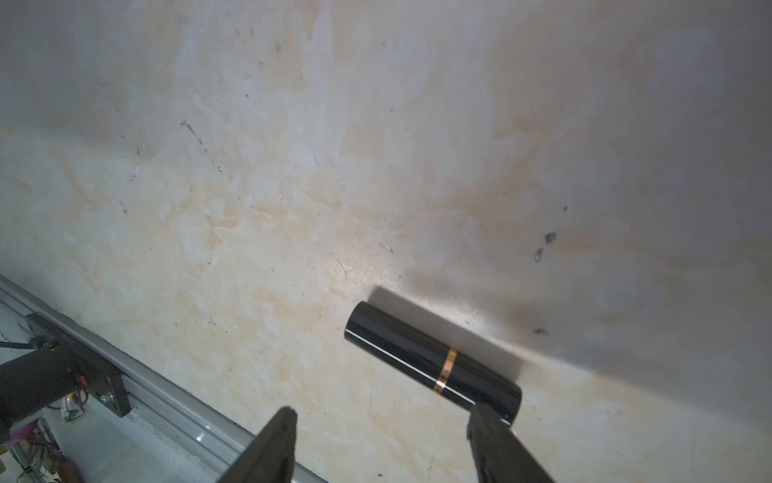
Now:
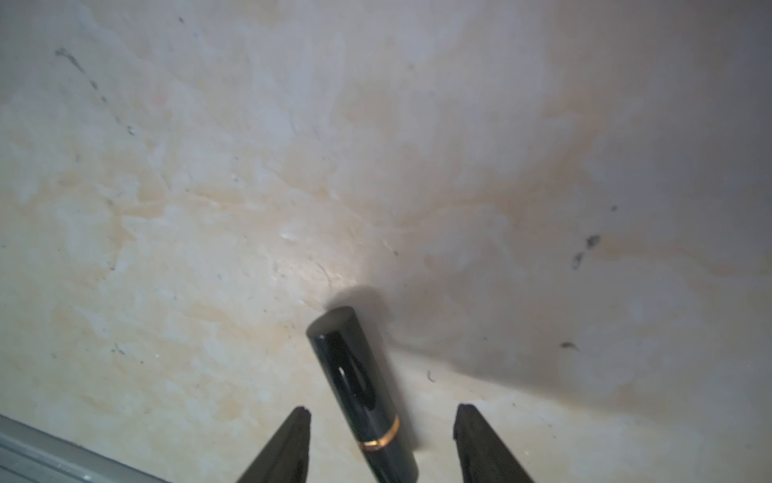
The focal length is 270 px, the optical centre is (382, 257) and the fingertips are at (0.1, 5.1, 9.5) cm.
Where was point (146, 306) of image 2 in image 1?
[228, 290]
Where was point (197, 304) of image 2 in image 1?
[259, 290]
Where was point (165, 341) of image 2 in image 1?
[240, 317]
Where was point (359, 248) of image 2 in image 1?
[364, 247]
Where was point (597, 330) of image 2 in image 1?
[565, 318]
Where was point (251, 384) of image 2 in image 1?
[295, 353]
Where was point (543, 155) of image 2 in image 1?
[498, 168]
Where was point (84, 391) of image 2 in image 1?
[193, 352]
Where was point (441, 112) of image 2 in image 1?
[416, 140]
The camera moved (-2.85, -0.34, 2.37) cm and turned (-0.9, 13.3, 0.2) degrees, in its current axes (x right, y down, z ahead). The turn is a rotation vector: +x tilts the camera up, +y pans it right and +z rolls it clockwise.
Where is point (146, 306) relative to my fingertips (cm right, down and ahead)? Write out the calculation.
Match in image 1: (228, 290)
Lens distortion: small, but non-square pixels can throw off triangulation
Depth ≈ 12.9 cm
Right of the camera ≈ -11.3 cm
Down from the camera ≈ 2.1 cm
From the fingertips = (right, down, depth) - fingertips = (-11.3, 2.1, 12.9) - (0.1, 5.1, 9.5) = (-11.4, -3.0, 3.4) cm
Between the fingers? no
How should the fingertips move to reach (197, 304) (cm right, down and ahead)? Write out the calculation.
Match in image 1: (259, 290)
Lens distortion: small
Without the rotation = (259, 290) rotated by (0.9, -13.3, -0.2) degrees = (173, 291)
Disparity in x = 173 - 197 = -24 px
Pixels from centre = 173 - 382 = -209 px
Depth = (focal length * move right - pixels from centre * move ahead) / disparity = (270 * (-2.85) - (-209) * 2.37) / (-24) = (-769.5 - (-495.33)) / (-24) = -274.17 / (-24) = 11.4 cm
Right of the camera = (x - centre x) * depth / focal length = (197 - 382) * 11.4 / 270 = -7.8 cm
Down from the camera = (y - centre y) * depth / focal length = (304 - 257) * 11.4 / 270 = 2.0 cm
From the fingertips = (right, down, depth) - fingertips = (-7.8, 2.0, 11.4) - (0.1, 5.1, 9.5) = (-7.9, -3.1, 1.9) cm
Between the fingers? no
